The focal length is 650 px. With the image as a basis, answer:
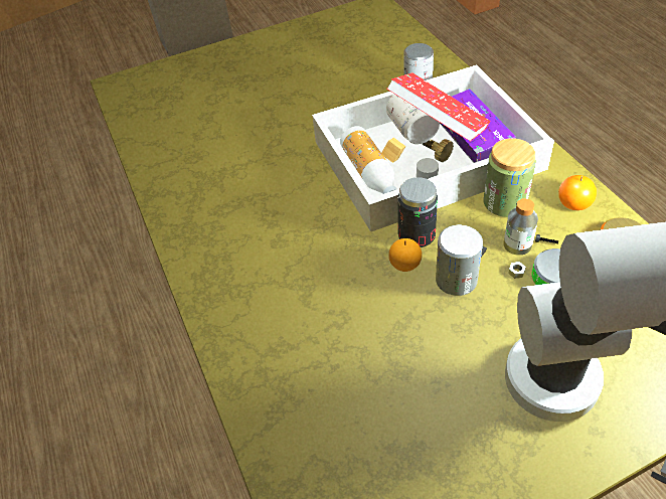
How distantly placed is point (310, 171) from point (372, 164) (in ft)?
0.52

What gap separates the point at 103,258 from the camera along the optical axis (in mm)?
2402

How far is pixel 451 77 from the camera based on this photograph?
56.31 inches

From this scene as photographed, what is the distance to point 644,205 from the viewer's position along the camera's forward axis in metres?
2.36

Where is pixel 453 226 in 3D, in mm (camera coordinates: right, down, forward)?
(204, -38, 1086)

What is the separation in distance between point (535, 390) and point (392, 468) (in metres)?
0.24

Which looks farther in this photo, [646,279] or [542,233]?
[542,233]

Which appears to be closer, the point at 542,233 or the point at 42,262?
the point at 542,233

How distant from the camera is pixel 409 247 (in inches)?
44.73

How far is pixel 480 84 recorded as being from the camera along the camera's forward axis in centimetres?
143.5

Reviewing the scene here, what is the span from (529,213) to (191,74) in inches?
37.74

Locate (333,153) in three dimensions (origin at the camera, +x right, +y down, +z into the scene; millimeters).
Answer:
(1, -196, 1312)

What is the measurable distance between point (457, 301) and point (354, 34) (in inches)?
35.58

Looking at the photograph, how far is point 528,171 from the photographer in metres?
1.15

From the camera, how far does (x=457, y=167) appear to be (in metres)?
1.34

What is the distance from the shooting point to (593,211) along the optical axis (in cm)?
123.0

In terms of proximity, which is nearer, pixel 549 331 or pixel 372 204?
pixel 549 331
